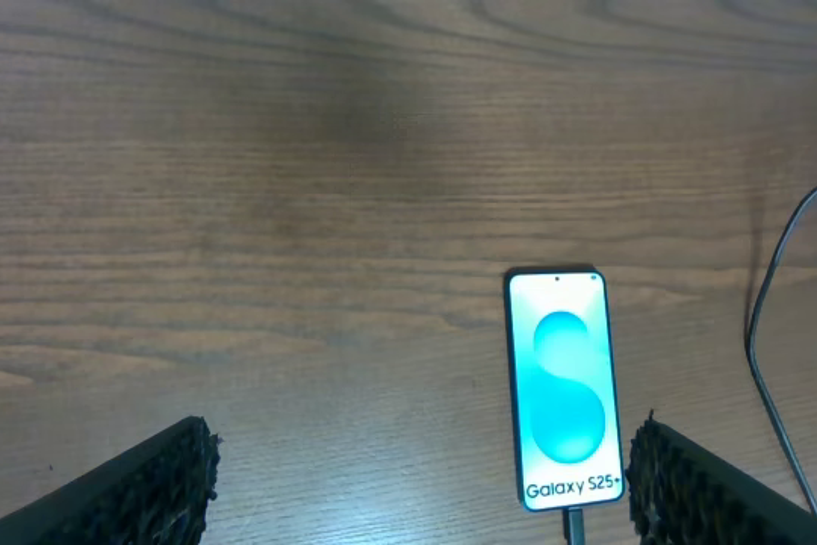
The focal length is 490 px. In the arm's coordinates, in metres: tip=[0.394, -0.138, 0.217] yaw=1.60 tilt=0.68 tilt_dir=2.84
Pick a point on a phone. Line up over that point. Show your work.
Phone: pixel (556, 300)
Where the gripper would land: (336, 390)
Gap right in the picture ~ 0.147 m
Gap up in the picture ~ 0.060 m
Picture right, in the arm's axes = (cos(yaw), sin(yaw)) = (cos(1.60), sin(1.60)) = (-0.029, 1.000)
Picture up, in the arm's axes = (-sin(yaw), cos(yaw)) = (-1.000, -0.029)
Move = gap right * picture right + gap up * picture up = 0.147 * (-0.029, 1.000) + 0.060 * (-1.000, -0.029) = (-0.064, 0.145) m
Target = tip + move = (0.394, -0.138) + (-0.064, 0.145) = (0.330, 0.007) m
Length of the move = sqrt((-0.064)**2 + 0.145**2) = 0.158 m
Lined up to begin with (within 0.02 m)? 0.158 >= 0.02, so no
